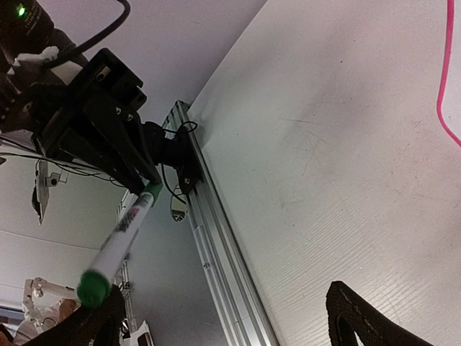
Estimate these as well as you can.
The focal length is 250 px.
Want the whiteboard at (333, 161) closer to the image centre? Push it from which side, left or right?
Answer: Right
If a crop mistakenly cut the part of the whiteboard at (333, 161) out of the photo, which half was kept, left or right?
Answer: Left
